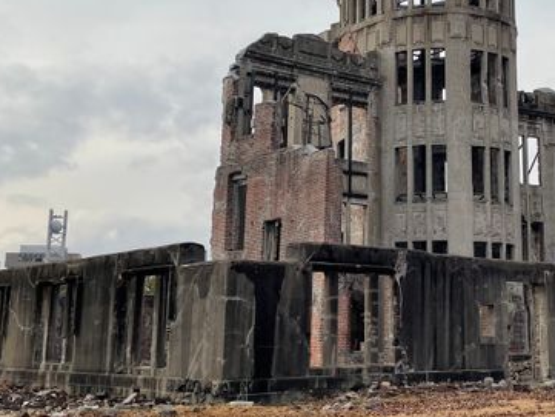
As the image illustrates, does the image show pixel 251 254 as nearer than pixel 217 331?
No

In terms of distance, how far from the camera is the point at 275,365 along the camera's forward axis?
16172 millimetres

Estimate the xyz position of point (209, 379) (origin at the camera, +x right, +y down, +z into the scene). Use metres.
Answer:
(-1.09, 2.84, 15.94)

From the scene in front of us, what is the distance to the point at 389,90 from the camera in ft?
107

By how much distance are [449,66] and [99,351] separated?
18.1m

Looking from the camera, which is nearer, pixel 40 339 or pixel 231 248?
pixel 40 339

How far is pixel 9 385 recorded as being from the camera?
22481 mm

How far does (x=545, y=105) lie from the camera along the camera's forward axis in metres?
36.9

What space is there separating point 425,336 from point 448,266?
1.50 metres

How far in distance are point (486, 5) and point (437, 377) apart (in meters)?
19.1

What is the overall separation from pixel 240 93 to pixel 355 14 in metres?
7.40

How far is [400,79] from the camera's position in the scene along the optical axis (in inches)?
1310

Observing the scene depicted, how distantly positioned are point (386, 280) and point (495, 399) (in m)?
3.32

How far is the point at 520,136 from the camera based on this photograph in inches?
1437

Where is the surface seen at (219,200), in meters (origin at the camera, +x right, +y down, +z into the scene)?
(-1.85, -0.28, 30.29)

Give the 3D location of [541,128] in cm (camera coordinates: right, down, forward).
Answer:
(1100, -330, 3689)

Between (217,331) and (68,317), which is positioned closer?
(217,331)

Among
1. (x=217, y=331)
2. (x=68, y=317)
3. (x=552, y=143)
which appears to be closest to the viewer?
(x=217, y=331)

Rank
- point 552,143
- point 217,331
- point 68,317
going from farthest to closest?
1. point 552,143
2. point 68,317
3. point 217,331

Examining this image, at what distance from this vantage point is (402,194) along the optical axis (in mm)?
32144

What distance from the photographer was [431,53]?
33.0m

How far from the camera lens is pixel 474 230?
31563mm

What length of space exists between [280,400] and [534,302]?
6.93 metres
